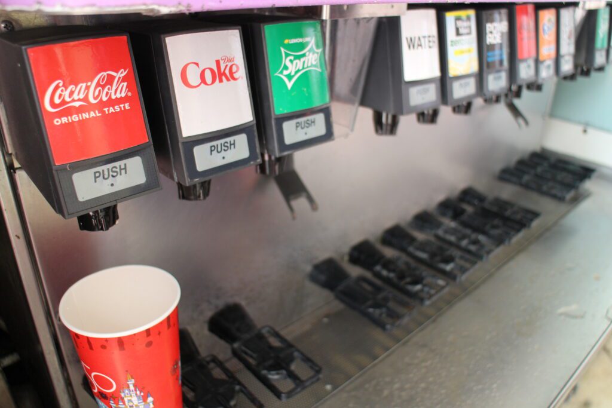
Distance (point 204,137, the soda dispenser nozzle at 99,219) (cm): 11.4
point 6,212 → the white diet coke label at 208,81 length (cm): 23.9
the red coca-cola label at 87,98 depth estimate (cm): 54.3
